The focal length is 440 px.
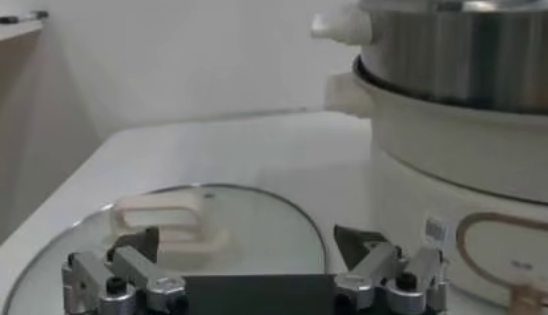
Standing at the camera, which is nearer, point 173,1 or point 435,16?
point 435,16

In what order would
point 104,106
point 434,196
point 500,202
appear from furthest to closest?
1. point 104,106
2. point 434,196
3. point 500,202

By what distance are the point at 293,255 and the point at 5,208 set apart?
27.92 inches

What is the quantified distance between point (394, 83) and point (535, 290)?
6.02 inches

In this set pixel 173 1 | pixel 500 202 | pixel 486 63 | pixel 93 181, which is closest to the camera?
pixel 486 63

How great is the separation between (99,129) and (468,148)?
0.641m

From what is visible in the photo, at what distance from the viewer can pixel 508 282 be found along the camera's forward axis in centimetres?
29.6

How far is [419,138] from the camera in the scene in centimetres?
30.9

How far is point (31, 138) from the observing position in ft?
2.520

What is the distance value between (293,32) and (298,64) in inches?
1.99

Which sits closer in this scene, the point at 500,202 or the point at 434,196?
the point at 500,202

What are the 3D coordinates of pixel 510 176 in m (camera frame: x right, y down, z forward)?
(0.136, 0.010, 0.273)

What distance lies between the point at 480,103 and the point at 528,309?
0.126 metres

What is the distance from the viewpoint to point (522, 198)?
0.276 meters

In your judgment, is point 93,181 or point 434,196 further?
point 93,181

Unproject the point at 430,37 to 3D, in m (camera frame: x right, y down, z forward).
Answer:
(0.094, -0.073, 0.275)

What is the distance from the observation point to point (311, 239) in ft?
1.346

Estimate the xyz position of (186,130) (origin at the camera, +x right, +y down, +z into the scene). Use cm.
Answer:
(-14.4, -4.4, 70.7)

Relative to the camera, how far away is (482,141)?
27.5cm

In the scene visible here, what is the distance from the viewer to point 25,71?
71.7cm

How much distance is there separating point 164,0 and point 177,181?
12.00 inches

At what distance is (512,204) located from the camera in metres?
0.278

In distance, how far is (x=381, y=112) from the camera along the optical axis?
1.113 feet
